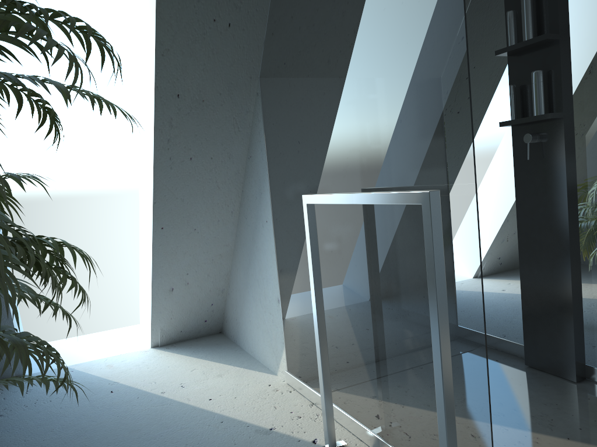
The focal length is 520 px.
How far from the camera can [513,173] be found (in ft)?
7.57

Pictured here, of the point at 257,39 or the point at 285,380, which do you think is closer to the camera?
the point at 257,39

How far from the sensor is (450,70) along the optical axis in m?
1.19

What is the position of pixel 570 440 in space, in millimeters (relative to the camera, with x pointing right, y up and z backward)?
(875, -699, -1664)

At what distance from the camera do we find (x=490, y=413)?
1.21 meters

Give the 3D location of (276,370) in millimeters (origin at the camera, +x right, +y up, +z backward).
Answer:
(-104, -698, -2451)

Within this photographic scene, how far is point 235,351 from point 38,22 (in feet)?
7.10

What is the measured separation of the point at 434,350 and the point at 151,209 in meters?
1.69

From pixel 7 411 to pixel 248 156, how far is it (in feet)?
5.18

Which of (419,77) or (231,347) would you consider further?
(231,347)

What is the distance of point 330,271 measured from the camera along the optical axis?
184 cm

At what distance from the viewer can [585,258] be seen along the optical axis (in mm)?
2042

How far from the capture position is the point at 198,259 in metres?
2.77

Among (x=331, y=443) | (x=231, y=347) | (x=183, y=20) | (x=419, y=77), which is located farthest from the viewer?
(x=231, y=347)

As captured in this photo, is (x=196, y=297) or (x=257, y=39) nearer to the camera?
(x=257, y=39)

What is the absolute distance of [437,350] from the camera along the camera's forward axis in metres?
1.15

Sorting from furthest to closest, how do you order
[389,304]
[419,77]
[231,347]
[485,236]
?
[231,347] > [485,236] > [389,304] > [419,77]

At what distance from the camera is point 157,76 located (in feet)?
6.69

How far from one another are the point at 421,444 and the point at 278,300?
0.99m

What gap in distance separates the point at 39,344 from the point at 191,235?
5.07ft

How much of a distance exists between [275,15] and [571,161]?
128cm

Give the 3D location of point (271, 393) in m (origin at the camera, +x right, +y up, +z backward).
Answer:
(-0.12, -0.74, -2.24)

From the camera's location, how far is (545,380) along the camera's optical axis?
2.14 m
